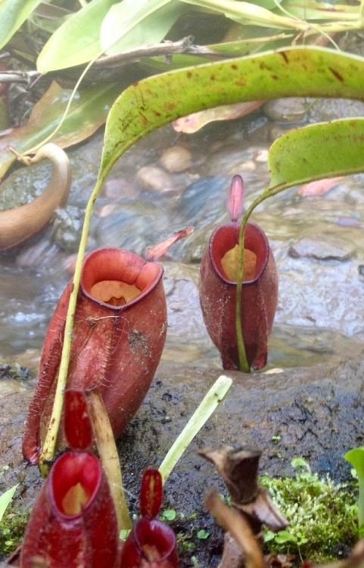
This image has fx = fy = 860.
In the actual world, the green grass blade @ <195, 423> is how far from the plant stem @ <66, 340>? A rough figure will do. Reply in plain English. Looks like 9 cm.
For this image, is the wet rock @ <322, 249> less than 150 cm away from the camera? yes
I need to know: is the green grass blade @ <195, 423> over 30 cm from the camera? yes
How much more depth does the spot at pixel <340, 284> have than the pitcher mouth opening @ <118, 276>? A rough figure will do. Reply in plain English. It's 37 cm farther away.
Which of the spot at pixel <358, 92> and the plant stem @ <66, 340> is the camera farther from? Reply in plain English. Farther: the plant stem @ <66, 340>
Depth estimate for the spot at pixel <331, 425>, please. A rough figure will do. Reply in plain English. About 55 cm.
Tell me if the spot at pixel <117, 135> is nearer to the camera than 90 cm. yes
